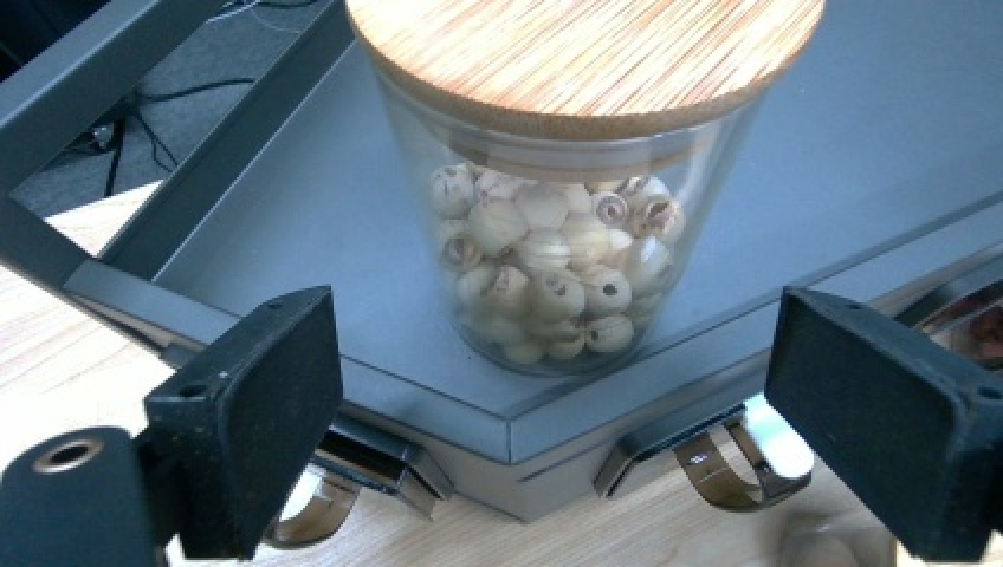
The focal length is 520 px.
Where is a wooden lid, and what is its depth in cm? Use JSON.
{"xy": [559, 69], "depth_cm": 6.4}
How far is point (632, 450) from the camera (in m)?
0.132
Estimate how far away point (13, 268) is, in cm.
12.3
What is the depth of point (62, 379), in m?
0.278
